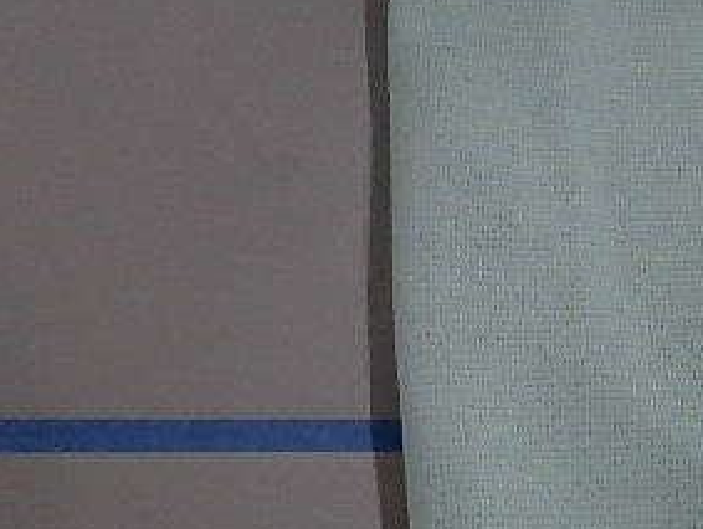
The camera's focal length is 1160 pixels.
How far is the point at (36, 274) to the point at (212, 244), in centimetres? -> 5.3
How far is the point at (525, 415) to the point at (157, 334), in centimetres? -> 11.4
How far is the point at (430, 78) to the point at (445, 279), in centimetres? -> 7.0
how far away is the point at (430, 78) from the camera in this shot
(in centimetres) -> 38.5
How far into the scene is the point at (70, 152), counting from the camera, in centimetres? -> 35.6
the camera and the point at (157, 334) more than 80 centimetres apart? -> No
